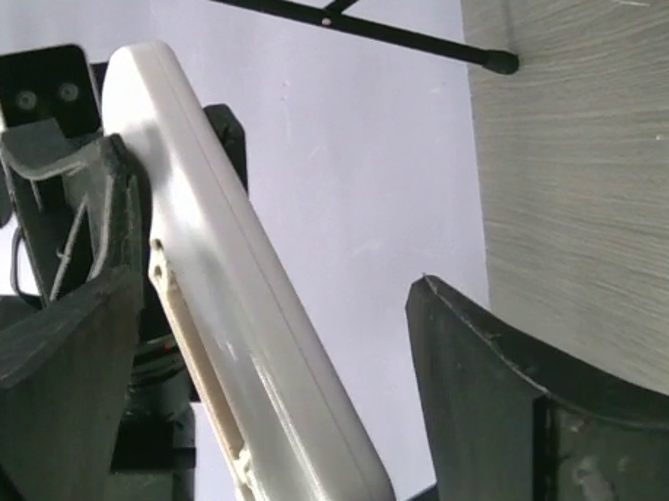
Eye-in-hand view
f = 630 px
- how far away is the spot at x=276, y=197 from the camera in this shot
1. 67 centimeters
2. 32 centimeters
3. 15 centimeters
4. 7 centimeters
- 1
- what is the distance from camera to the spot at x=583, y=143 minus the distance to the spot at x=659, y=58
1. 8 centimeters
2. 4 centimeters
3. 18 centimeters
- 1
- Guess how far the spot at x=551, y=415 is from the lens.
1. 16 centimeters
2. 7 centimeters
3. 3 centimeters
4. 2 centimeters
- 2
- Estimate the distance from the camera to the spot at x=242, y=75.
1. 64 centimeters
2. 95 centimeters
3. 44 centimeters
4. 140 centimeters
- 1
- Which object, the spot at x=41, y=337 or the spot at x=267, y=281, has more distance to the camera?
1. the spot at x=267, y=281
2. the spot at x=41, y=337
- 1
